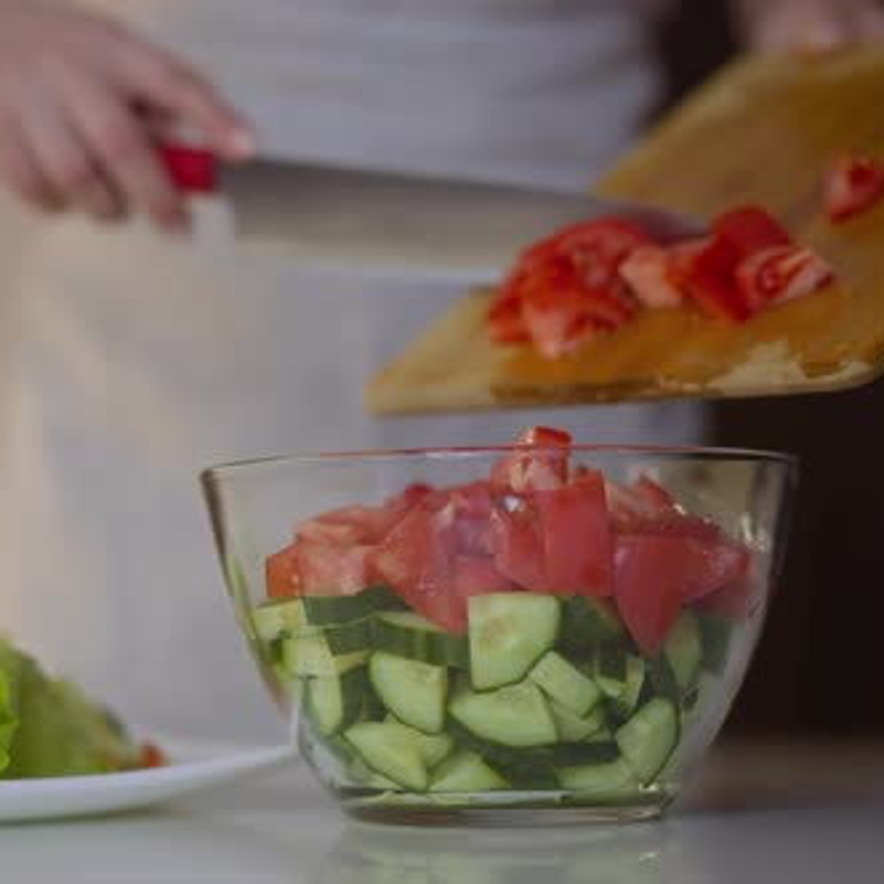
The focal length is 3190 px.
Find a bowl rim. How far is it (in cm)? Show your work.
Pixel: (509, 448)
Opposite edges: (206, 469), (797, 459)
Apparent size = √((797 - 206)² + (469 - 459)²) = 591 px
True size ≈ 19.6 cm
Distance = focal length × true size / apparent size = 3190 × 19.6 / 591 = 105.8 cm
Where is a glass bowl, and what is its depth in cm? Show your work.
Pixel: (501, 619)
Opposite edges: (240, 619), (762, 613)
Apparent size = √((762 - 240)² + (619 - 613)²) = 522 px
True size ≈ 17.2 cm
Distance = focal length × true size / apparent size = 3190 × 17.2 / 522 = 105.1 cm
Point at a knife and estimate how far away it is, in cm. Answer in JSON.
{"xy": [376, 211], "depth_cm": 148.1}
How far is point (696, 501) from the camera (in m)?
1.070
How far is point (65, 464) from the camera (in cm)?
179.9
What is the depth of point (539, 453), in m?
1.036
